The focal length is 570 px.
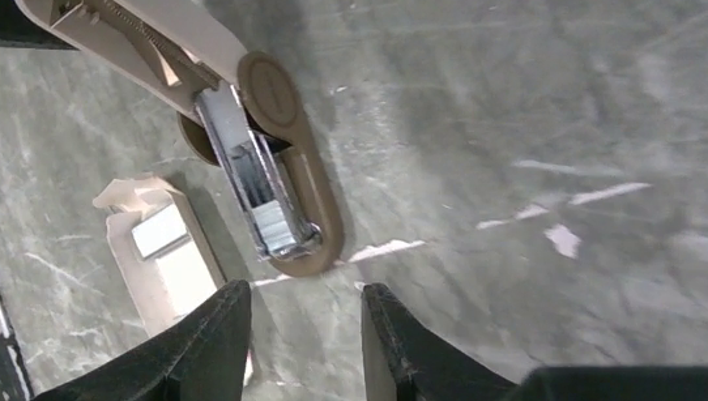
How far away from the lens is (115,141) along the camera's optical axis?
214 mm

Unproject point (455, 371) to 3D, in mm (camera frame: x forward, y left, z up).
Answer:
(83, -15, -25)

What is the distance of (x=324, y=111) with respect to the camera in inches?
6.73

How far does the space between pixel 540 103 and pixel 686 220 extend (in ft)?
0.141

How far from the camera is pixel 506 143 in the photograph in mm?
149

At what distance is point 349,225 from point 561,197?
6.1 cm

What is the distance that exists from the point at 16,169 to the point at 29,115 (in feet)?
0.090

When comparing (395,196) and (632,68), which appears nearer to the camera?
(632,68)

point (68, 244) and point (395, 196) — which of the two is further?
point (68, 244)

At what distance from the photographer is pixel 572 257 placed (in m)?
0.145

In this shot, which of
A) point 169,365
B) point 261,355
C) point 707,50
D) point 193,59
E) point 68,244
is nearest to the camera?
point 169,365

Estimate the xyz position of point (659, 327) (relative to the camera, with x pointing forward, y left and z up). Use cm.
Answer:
(13.8, -7.3, -3.1)

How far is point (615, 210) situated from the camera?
13.9 cm

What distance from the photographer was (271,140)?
0.162 m

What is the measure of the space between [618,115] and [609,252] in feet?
0.108

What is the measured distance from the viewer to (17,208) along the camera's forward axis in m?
0.249

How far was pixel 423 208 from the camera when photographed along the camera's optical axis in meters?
0.161

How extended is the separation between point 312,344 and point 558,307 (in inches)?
3.10

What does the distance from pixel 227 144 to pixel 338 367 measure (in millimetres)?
79

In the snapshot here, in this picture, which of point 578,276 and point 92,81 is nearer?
point 578,276

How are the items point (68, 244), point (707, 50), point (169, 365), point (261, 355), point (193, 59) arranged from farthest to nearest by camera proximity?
point (68, 244) > point (261, 355) > point (193, 59) > point (707, 50) > point (169, 365)

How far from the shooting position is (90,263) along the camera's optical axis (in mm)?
231

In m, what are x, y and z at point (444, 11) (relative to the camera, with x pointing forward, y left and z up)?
(0.151, -0.023, 0.049)
